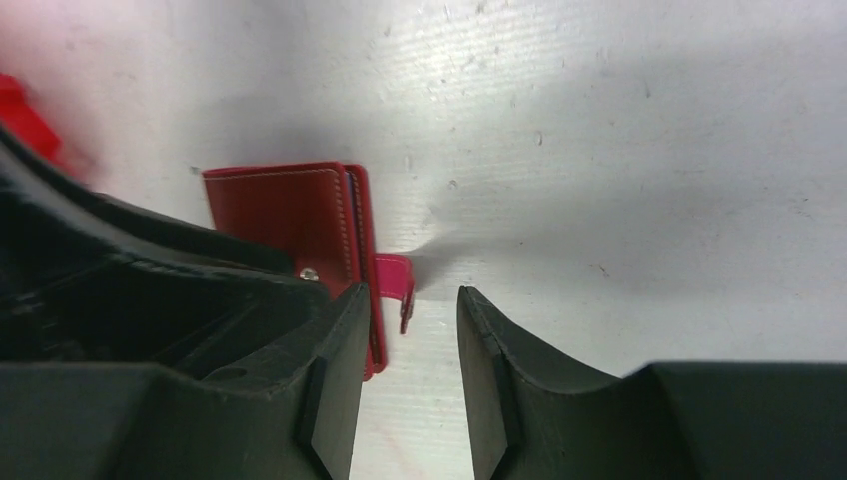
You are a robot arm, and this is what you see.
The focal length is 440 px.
Camera view: the card holder at x=292, y=207 left or right of the gripper? Tell me briefly.
=> From what I can see, left.
Along the gripper's pointing direction, how far is the fingertip plane from the card holder at x=292, y=207? A rough figure will do. Tell me briefly.
=> Close to 0.05 m.
